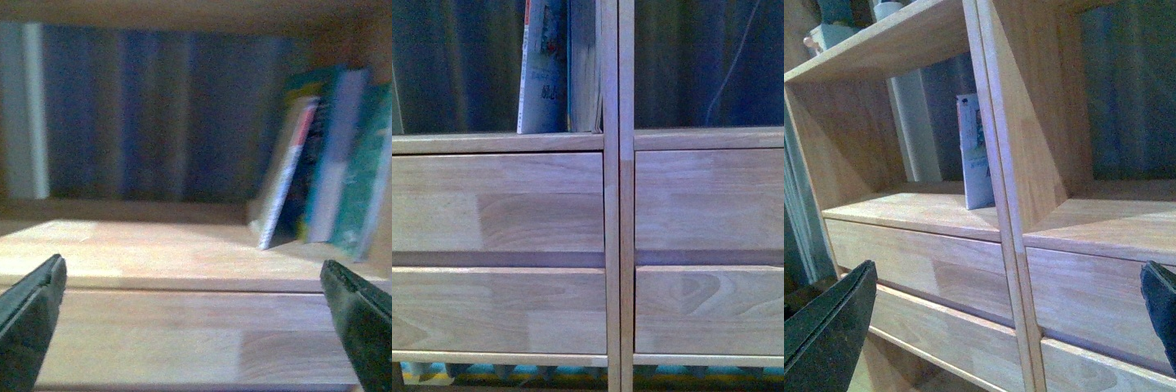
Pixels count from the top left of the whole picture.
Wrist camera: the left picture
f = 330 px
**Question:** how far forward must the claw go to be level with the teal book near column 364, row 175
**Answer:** About 28.3 cm

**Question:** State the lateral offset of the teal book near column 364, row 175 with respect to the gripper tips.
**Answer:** 23.9 cm to the right

